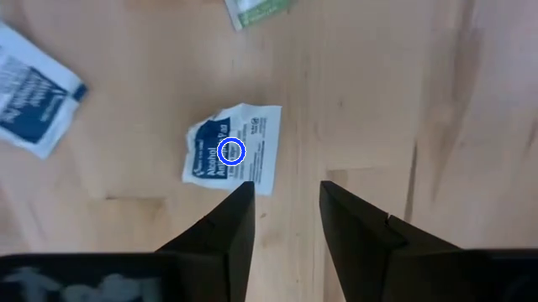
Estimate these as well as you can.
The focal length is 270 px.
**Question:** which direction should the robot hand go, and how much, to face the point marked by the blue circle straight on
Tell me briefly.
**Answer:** It needs 2.9 centimeters left and 0.8 centimeters up.

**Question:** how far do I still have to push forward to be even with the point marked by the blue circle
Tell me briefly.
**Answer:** Around 3.0 centimeters forward.

